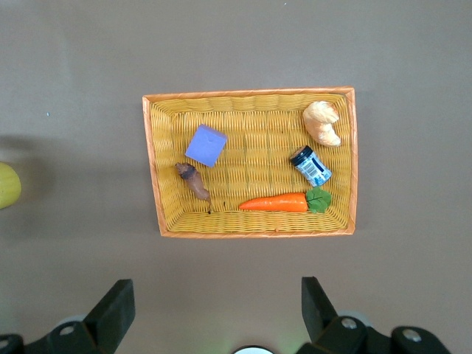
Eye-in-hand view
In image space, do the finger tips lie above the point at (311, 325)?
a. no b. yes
b. yes
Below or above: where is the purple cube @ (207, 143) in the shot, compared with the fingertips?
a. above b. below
a. above
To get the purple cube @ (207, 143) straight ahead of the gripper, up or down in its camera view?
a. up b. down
a. up
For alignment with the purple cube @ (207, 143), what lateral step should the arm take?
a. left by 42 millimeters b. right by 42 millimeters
a. left by 42 millimeters
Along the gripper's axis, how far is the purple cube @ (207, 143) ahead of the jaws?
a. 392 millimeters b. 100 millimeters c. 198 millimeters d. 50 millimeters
a. 392 millimeters
